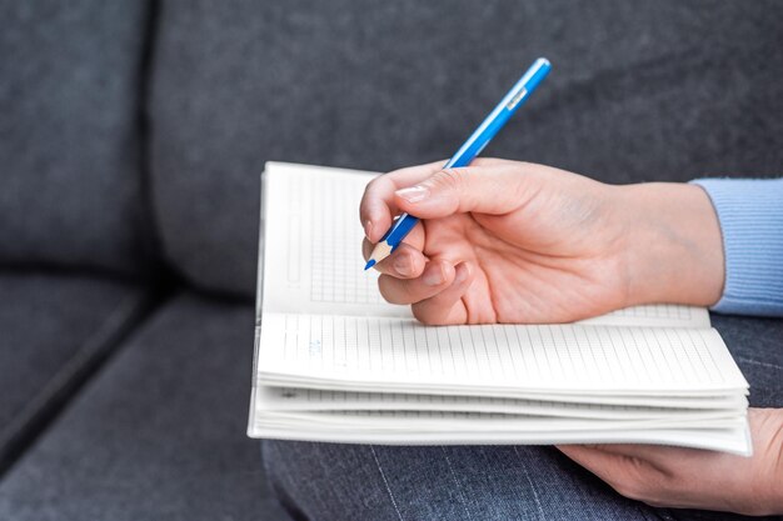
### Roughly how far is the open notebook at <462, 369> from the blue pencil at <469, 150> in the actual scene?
~11.8 centimetres

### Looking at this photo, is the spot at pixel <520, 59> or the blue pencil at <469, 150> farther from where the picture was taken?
The spot at pixel <520, 59>

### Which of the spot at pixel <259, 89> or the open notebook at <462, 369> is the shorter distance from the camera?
The open notebook at <462, 369>

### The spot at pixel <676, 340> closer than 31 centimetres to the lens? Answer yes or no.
No

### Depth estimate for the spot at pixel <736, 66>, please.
~78.4 centimetres

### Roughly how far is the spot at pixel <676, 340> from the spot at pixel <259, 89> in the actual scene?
~36.1 centimetres

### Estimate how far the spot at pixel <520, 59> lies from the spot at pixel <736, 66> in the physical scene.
~12.5 centimetres

